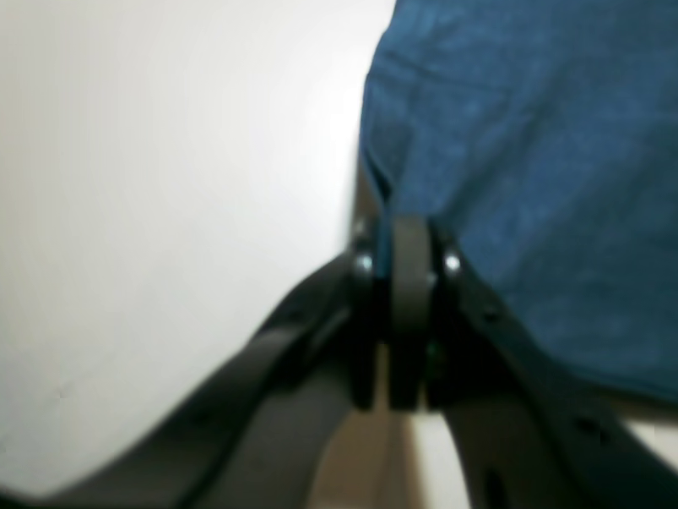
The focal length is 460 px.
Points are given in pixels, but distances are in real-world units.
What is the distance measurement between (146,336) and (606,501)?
0.147 metres

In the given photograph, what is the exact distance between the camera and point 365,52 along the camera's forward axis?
17.9 centimetres

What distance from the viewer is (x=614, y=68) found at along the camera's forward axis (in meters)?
0.176

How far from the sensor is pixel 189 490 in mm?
52

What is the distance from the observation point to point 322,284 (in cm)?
9.4

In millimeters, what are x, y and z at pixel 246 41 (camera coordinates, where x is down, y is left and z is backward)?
(-80, 34, -180)

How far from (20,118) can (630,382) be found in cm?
23.1

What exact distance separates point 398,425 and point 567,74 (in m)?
0.146

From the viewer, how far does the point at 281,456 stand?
0.072 m

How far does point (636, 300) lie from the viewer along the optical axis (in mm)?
152

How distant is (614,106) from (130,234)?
186mm

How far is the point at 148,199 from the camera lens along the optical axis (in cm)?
17.0

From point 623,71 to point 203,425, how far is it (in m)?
0.201

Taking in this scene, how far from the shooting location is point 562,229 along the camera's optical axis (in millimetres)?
154

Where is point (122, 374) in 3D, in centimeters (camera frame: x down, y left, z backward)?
(4.0, 7.0, -15.8)

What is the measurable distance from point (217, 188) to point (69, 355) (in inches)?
2.88

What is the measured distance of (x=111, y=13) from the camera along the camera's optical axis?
0.184m

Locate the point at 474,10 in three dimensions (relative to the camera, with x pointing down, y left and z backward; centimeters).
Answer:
(-9.5, -5.3, -17.8)
